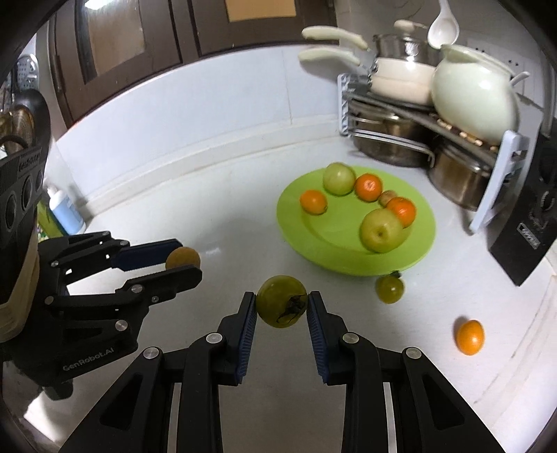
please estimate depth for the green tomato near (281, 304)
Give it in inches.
4.2 inches

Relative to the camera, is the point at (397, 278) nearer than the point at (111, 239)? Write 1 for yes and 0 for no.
0

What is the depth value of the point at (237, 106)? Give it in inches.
15.8 inches

